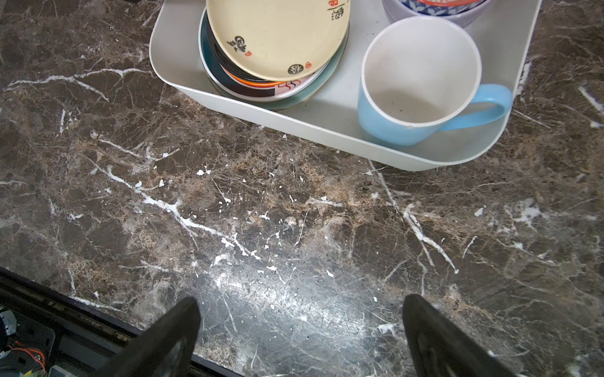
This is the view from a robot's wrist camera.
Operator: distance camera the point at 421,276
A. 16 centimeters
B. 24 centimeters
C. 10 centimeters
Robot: B
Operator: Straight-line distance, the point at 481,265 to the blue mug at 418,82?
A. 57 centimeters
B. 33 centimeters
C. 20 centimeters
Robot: C
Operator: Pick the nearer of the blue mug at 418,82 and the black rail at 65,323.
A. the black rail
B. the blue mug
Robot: B
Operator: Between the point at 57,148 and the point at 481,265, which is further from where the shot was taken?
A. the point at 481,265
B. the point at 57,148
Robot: B
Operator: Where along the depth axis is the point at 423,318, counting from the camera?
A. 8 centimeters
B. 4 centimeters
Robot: A
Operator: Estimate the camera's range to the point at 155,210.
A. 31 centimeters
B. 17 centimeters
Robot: A
